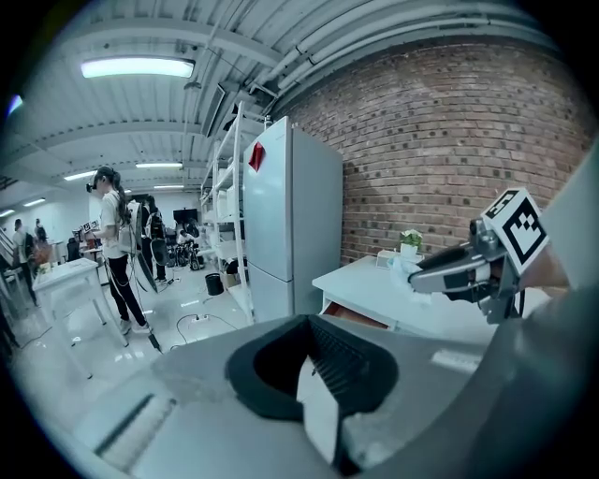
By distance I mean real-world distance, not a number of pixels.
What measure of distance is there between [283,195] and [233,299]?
5.165 ft

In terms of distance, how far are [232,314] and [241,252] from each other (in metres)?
0.810

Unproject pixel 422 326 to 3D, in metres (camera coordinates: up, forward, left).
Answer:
(-0.230, 0.277, -0.323)

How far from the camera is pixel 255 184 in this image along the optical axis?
2.665 ft

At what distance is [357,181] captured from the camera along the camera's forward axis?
37.64 inches

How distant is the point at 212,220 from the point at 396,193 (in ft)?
7.321

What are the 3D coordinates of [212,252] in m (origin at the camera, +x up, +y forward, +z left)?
(-0.126, 1.557, 1.094)

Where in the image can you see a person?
[115,248]

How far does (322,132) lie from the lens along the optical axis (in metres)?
1.086

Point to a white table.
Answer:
(66, 277)

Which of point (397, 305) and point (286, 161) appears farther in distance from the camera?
point (286, 161)

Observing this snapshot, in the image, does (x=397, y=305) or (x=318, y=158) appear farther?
(x=318, y=158)

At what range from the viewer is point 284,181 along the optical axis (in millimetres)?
627

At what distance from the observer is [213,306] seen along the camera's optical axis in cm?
144.7

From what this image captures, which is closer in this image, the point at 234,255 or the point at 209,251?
the point at 234,255

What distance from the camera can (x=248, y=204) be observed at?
2.975ft

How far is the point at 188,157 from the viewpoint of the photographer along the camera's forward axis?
2.950 m

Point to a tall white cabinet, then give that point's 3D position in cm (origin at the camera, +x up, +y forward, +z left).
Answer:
(295, 225), at (8.1, 70.8, 3.6)

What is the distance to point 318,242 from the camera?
861 millimetres

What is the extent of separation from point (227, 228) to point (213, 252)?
609 millimetres
